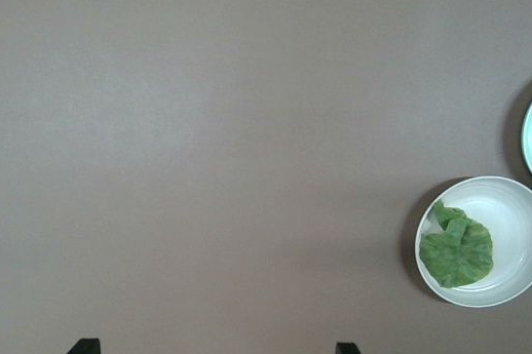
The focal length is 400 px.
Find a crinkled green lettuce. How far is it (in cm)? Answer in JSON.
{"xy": [456, 253], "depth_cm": 58.7}
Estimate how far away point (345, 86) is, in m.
0.574
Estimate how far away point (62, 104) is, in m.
0.591
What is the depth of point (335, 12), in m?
0.559
